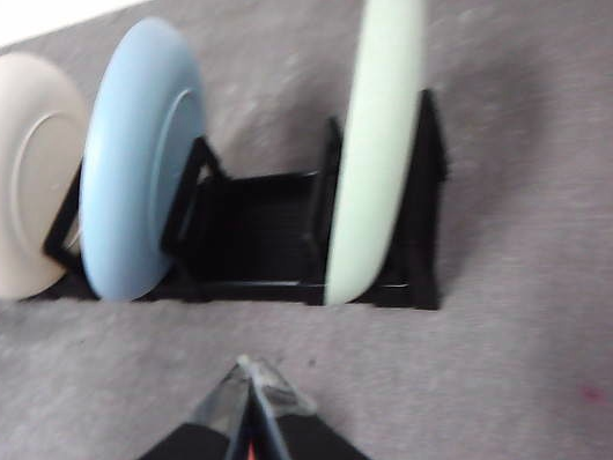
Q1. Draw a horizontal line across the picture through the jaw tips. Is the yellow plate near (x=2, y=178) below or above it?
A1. In the picture, the yellow plate near (x=2, y=178) is above the jaw tips.

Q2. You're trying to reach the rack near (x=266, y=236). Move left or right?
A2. Right, that's it.

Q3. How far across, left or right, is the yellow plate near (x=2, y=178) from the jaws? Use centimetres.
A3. Best guess: 18.0 centimetres left.

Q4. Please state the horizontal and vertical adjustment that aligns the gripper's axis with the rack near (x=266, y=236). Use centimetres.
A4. The gripper should go 1.3 centimetres right and 5.4 centimetres down.

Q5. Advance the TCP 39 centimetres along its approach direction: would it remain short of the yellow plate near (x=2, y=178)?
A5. No.

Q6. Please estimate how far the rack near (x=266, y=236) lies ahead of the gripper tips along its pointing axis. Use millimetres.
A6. Close to 298 millimetres.

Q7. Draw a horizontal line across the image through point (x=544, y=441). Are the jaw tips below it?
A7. No.

